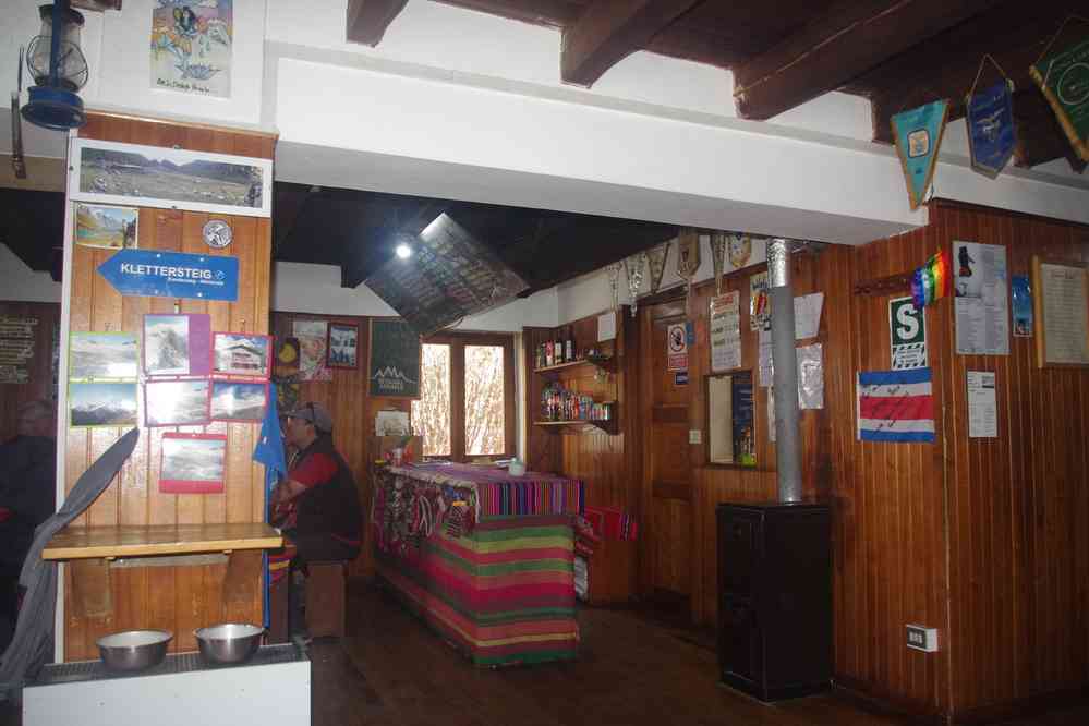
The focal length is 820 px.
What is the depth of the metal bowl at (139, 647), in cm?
199.6
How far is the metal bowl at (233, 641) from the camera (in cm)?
207.3
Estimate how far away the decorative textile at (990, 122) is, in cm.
268.5
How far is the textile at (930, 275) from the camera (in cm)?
332.6
